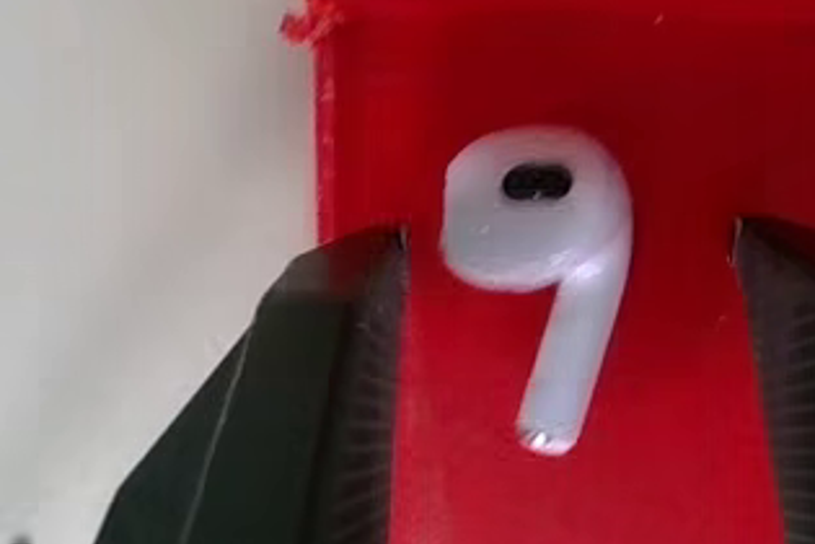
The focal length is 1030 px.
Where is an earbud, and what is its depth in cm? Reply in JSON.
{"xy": [539, 211], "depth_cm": 9.6}
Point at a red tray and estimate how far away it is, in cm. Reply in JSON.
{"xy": [790, 66], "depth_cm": 10.3}
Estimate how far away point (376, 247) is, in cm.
8.7
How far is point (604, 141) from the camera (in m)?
0.10
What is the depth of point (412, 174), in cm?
10.6
